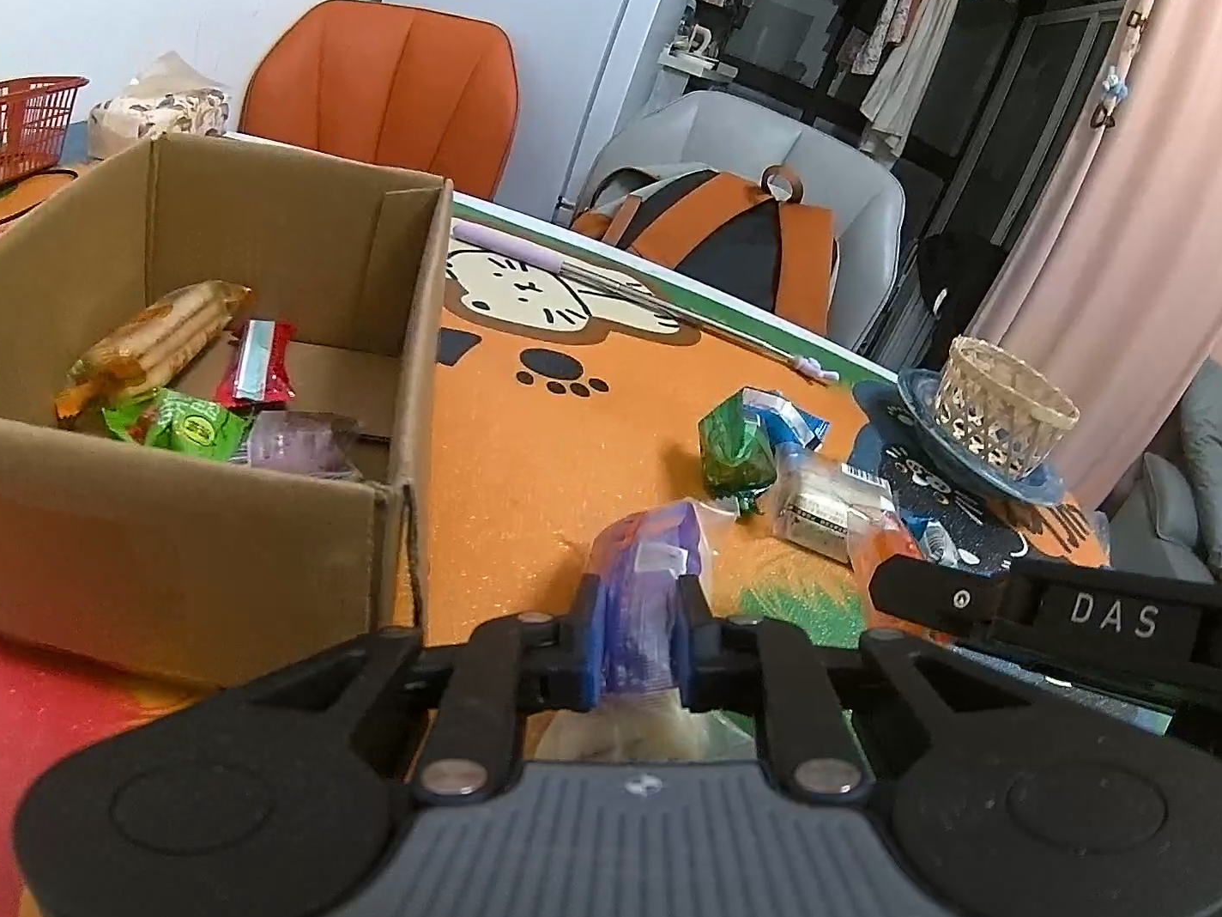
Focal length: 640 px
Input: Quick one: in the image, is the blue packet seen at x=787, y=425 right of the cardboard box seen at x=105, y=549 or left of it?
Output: right
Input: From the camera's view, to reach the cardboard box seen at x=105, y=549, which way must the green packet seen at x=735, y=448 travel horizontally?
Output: left
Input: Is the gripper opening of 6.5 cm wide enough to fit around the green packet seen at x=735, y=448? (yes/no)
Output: Yes.
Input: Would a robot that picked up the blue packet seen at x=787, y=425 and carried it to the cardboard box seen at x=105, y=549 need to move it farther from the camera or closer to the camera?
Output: closer
